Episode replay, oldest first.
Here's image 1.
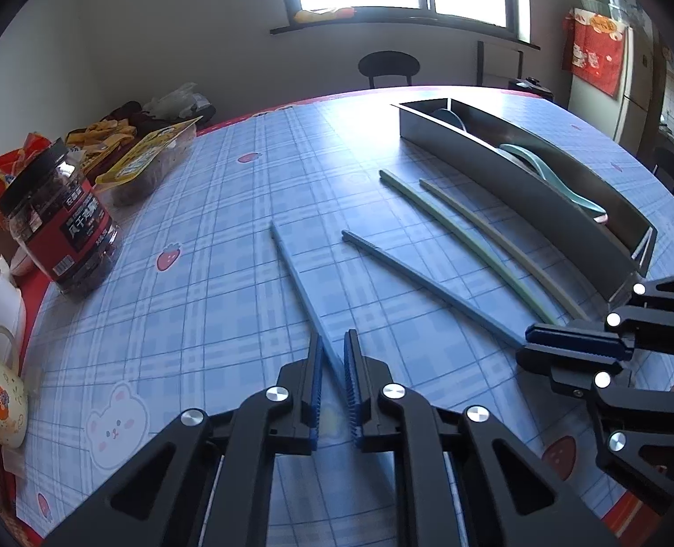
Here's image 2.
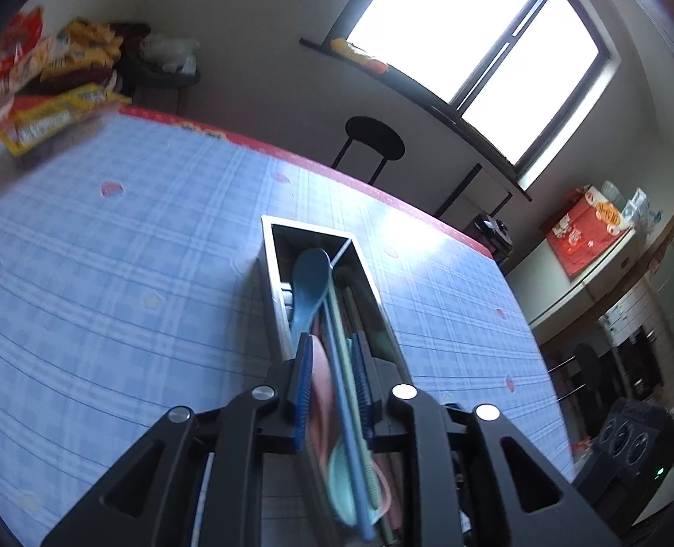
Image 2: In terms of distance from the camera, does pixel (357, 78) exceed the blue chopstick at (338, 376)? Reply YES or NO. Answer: YES
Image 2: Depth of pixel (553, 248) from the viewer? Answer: It's 136.7 cm away.
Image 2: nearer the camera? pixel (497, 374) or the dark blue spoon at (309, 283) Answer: the dark blue spoon at (309, 283)
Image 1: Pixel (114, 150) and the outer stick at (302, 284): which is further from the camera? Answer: pixel (114, 150)
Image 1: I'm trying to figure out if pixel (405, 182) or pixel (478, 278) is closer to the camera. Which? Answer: Closer: pixel (478, 278)
